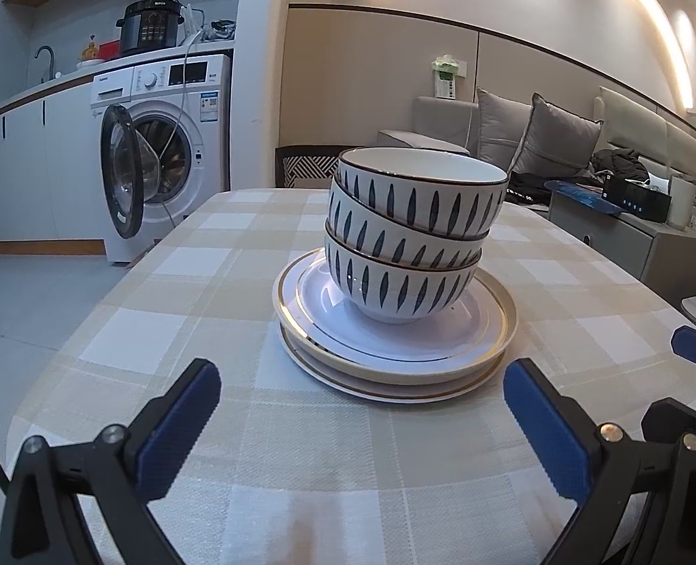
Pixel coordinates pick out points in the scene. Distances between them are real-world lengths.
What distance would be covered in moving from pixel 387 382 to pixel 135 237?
1403 millimetres

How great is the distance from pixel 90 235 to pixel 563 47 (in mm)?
2881

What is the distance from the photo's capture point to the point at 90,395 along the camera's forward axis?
0.17m

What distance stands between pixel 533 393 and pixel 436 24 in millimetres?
1937

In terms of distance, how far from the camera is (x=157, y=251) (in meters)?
0.38

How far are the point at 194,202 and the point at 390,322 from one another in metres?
1.18

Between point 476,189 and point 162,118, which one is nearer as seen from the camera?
point 476,189

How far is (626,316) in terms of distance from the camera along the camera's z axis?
0.962 ft

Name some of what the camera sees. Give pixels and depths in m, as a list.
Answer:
- beige checked-cloth worktop [311,474]: 0.153 m

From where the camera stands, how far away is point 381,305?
0.700 ft

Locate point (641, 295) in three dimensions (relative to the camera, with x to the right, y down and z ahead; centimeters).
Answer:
(40.4, 2.5, 33.8)

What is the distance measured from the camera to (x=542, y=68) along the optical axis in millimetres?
1451

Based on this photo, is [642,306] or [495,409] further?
[642,306]

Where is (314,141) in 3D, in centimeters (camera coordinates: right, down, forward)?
(-18.0, -73.0, 165.2)

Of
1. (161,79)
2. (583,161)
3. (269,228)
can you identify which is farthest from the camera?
(583,161)

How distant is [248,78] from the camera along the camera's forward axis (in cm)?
102.7

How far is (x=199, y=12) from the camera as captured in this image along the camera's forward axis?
1.07 meters

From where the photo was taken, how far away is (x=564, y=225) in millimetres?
834
